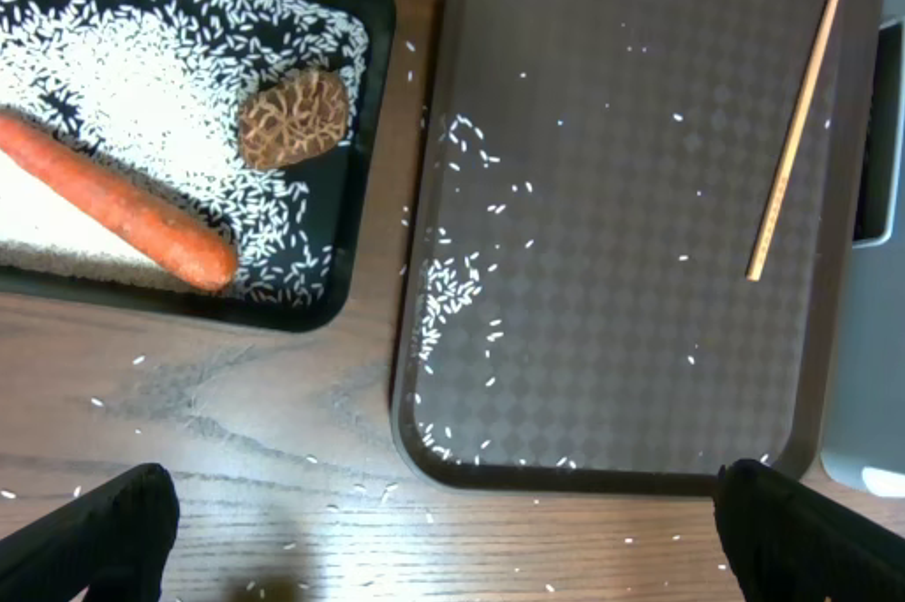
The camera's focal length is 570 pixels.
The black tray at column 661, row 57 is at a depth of 36.3 centimetres.
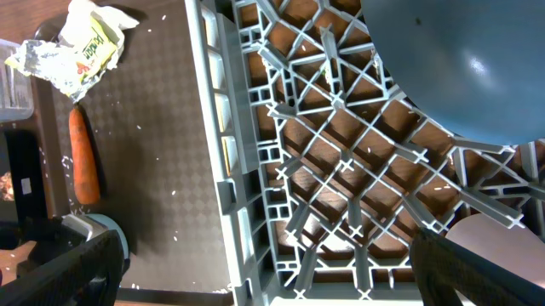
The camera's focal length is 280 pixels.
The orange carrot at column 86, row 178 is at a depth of 37.6 centimetres.
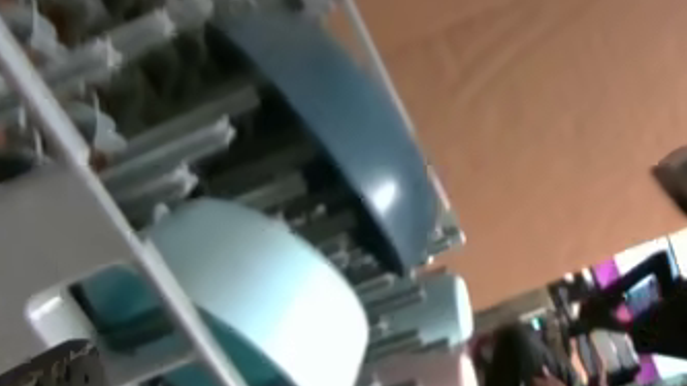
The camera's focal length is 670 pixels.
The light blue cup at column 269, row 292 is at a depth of 23.0 centimetres.
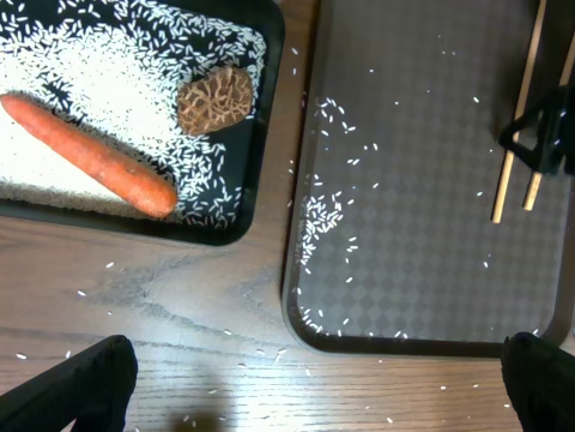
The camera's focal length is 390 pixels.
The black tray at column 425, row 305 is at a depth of 36.3 centimetres.
